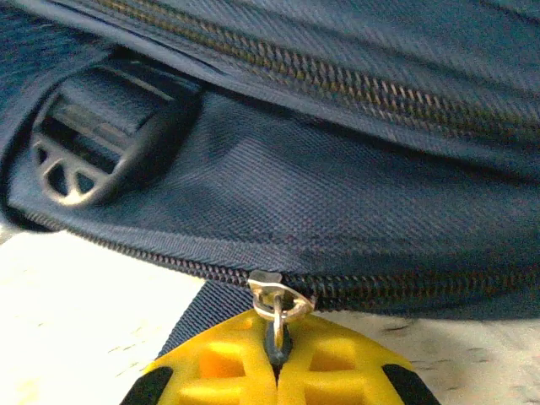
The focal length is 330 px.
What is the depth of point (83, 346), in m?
0.12
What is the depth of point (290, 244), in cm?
8.8
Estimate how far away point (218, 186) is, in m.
0.10
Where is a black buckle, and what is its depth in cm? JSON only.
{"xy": [105, 130], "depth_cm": 10.3}
